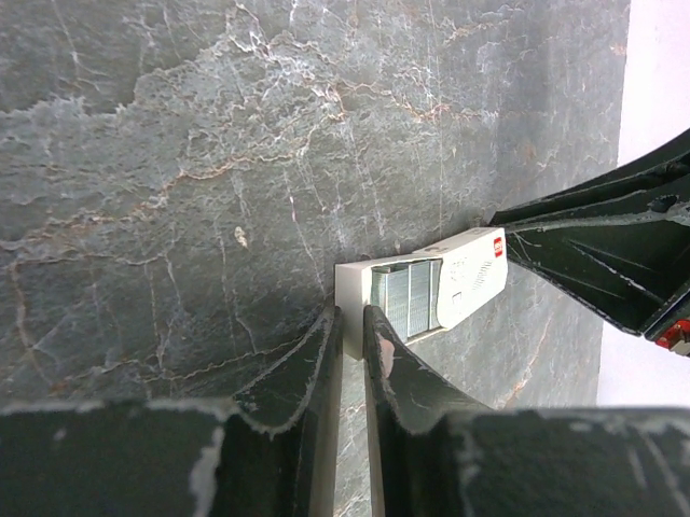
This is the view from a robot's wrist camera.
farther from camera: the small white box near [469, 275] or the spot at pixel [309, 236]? the small white box near [469, 275]
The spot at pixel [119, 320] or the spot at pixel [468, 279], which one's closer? the spot at pixel [119, 320]
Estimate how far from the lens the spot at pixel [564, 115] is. 319 mm
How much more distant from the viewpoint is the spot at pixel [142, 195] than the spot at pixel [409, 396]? 23 mm
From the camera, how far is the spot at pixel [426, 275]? 164 mm
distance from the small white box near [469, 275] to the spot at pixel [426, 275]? 28 mm
